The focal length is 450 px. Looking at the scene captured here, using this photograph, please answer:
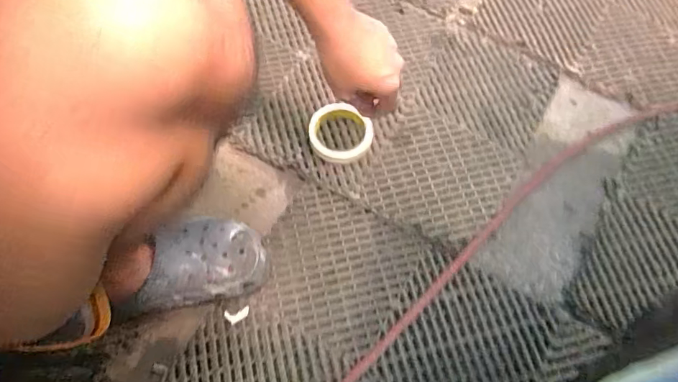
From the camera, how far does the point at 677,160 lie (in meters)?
0.676

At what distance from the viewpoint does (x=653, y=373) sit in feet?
0.685

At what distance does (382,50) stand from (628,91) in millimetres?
527

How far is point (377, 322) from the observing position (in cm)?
57.8

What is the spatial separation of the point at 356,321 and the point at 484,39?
1.763 ft

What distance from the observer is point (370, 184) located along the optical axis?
654 mm

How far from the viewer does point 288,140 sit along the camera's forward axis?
684mm

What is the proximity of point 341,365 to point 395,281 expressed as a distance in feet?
0.423

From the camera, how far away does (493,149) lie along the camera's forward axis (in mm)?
695

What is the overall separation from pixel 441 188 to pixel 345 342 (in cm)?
26.0

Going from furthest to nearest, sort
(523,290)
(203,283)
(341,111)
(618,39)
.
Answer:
1. (618,39)
2. (341,111)
3. (523,290)
4. (203,283)

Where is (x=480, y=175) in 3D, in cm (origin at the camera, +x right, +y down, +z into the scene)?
(21.3, -2.4, 67.4)

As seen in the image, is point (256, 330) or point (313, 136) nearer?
point (256, 330)

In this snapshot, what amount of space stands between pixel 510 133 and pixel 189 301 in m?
0.535

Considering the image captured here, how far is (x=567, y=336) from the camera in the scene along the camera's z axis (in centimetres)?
57.4

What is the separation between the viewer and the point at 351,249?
0.628 meters

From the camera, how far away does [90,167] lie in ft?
0.797

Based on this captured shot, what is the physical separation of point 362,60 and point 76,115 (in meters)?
0.276

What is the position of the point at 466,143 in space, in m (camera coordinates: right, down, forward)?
(0.197, -0.073, 0.694)

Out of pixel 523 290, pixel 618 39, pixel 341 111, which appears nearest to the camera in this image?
pixel 523 290

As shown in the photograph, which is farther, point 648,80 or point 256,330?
point 648,80

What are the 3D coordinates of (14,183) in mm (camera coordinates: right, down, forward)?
(-183, -4, 256)

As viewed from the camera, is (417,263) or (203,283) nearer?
(203,283)
